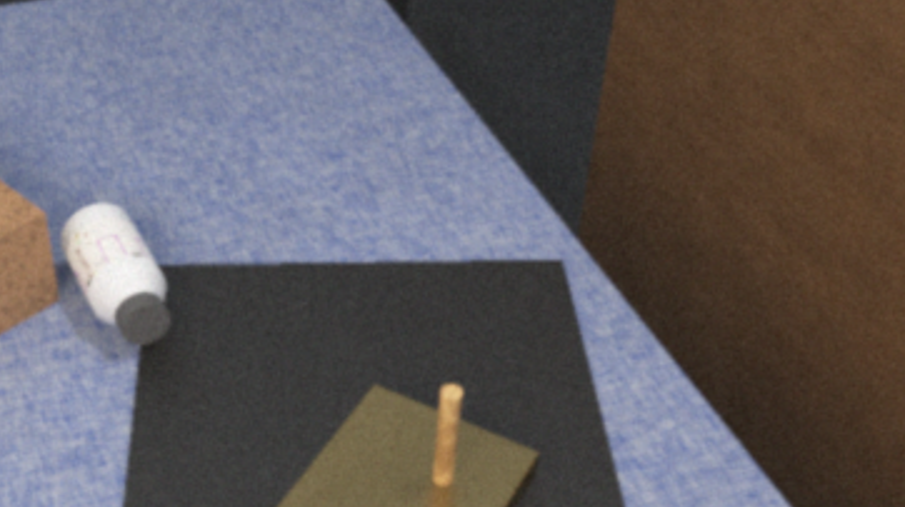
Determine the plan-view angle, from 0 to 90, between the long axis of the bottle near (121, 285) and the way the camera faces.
32 deg.

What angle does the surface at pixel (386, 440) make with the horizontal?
0 deg.

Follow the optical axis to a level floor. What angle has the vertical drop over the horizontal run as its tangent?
39 deg.

